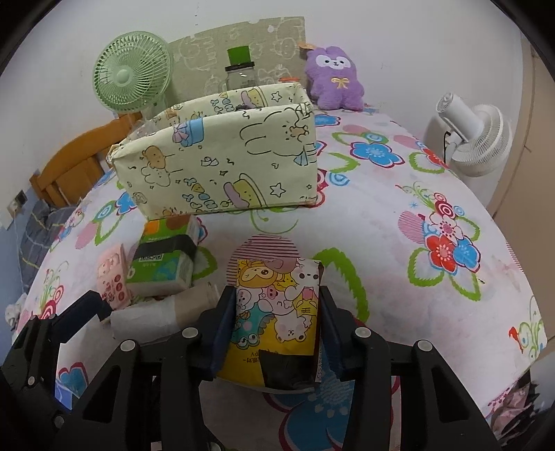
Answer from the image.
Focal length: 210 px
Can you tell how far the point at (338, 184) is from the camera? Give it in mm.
224 mm
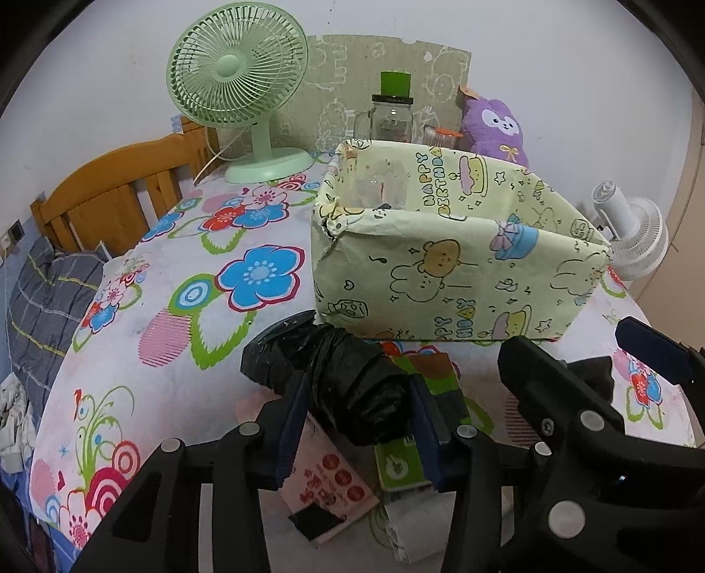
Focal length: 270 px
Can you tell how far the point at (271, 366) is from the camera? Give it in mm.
140 mm
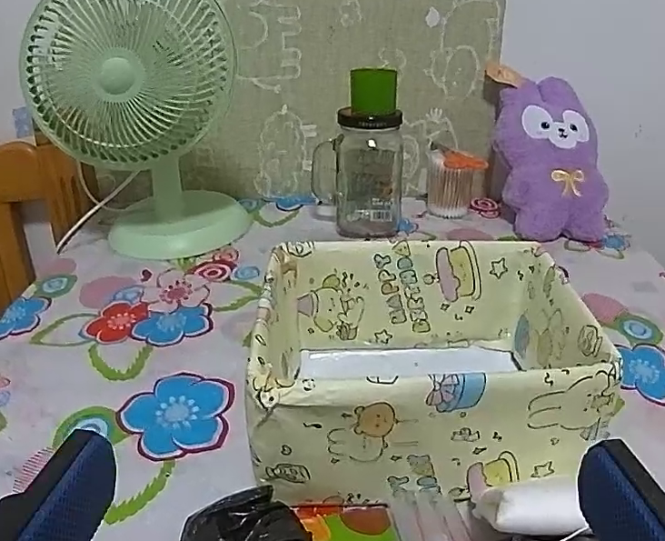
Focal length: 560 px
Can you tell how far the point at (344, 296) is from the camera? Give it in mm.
409 mm
